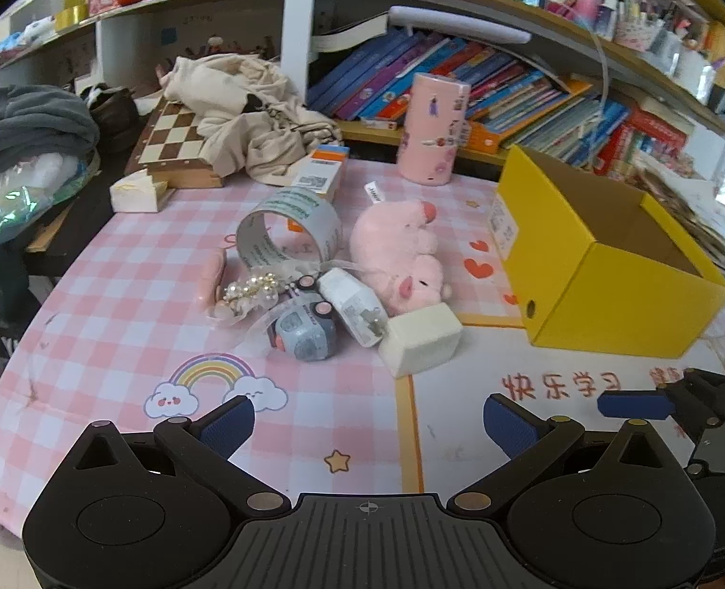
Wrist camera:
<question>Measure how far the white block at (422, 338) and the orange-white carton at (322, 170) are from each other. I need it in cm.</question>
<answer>approx 24.5 centimetres</answer>
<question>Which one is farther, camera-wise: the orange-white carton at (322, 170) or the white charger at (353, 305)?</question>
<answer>The orange-white carton.</answer>
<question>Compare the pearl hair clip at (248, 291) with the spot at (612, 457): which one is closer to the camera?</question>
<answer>I'd say the spot at (612, 457).</answer>
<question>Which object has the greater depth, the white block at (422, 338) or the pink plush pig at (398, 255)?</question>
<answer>The pink plush pig, I'd say.</answer>
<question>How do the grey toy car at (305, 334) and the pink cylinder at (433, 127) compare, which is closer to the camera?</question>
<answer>It's the grey toy car.</answer>
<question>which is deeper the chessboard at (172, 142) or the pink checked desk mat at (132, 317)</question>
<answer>The chessboard is more distant.</answer>
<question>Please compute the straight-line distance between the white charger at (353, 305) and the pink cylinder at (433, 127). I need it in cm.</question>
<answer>Close to 34.2 centimetres.</answer>
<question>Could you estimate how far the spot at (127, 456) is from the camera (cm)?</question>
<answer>Close to 6.4 centimetres.</answer>
